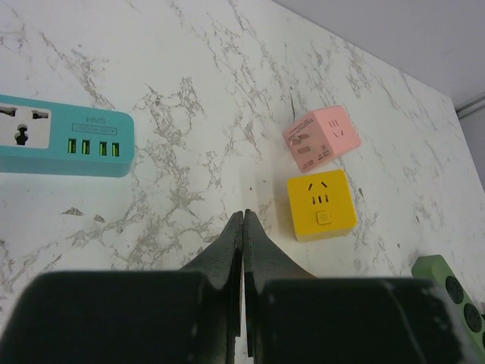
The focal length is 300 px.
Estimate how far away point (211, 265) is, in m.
0.08
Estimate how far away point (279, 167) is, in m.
0.36
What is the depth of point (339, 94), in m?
0.49
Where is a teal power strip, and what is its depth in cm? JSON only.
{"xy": [48, 138], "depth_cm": 21.9}
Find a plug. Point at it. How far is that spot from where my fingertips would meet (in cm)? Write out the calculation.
Where the fingertips would meet: at (243, 220), depth ≈ 14.9 cm
Plug: at (323, 134), depth ≈ 33.7 cm
Forward = object depth - fingertip depth = 33.7 - 14.9 = 18.8 cm
Right of the fingertips ≈ 8.9 cm
Down from the fingertips ≈ -7.4 cm
Distance = √(forward² + right² + down²) = √(18.8² + 8.9² + (-7.4)²) = 22.1 cm
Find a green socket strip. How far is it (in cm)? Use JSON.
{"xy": [432, 267], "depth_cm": 40.1}
